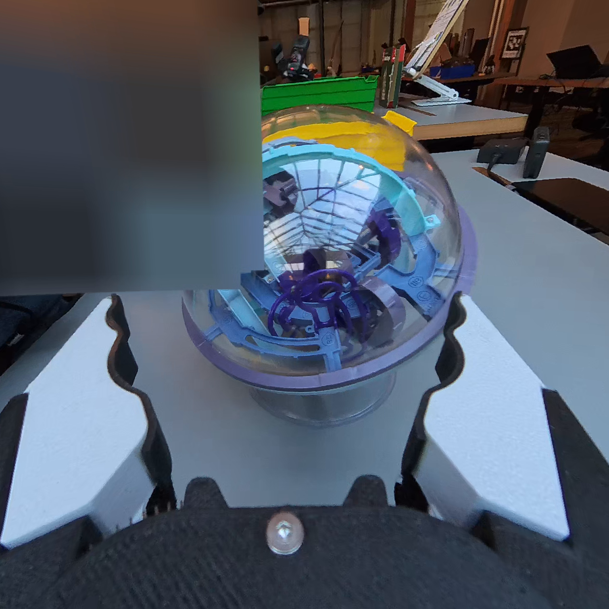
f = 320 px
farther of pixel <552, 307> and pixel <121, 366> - pixel <552, 307>
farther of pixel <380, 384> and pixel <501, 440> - pixel <380, 384>
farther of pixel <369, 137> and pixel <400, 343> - pixel <369, 137>
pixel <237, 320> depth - 141mm
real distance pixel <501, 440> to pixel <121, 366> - 98mm
